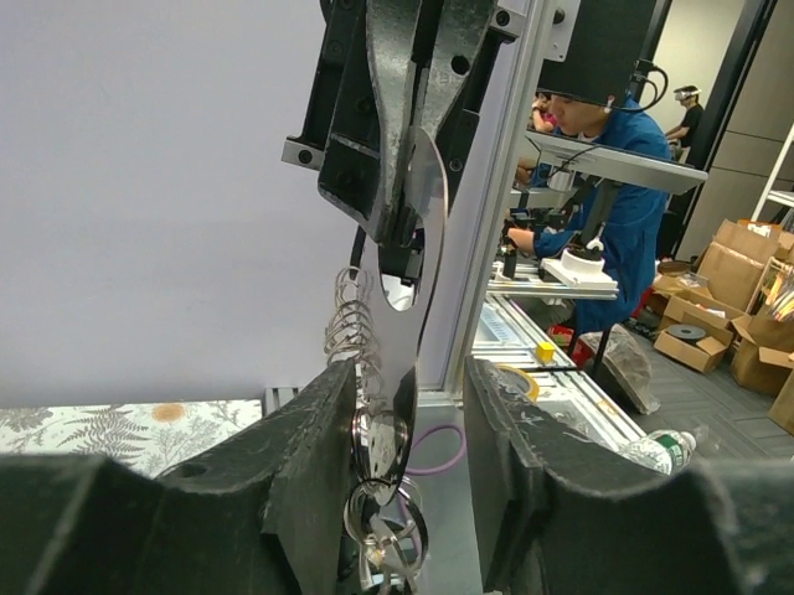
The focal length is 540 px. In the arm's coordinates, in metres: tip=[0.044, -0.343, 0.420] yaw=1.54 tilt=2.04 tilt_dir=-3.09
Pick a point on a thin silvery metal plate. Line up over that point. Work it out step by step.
Thin silvery metal plate: at (396, 322)
Where the gripper would land: (414, 376)
Offset right in the image ≈ -0.008 m
Offset up in the image ≈ 0.017 m
Image right, in the arm's axes = (cos(yaw), sin(yaw)) = (cos(1.54), sin(1.54)) = (0.031, 1.000)
Image up, in the arm's axes = (-sin(yaw), cos(yaw)) = (-1.000, 0.031)
Move = offset right · image right + offset up · image up = -0.008 · (0.031, 1.000) + 0.017 · (-1.000, 0.031) = (-0.017, -0.007) m
Goal = tip + move = (0.044, -0.343) + (-0.017, -0.007) = (0.027, -0.350) m
Length of the move = √((-0.017)² + (-0.007)²) = 0.018 m
Lined up to begin with (within 0.02 m)? 0.018 < 0.02, so yes
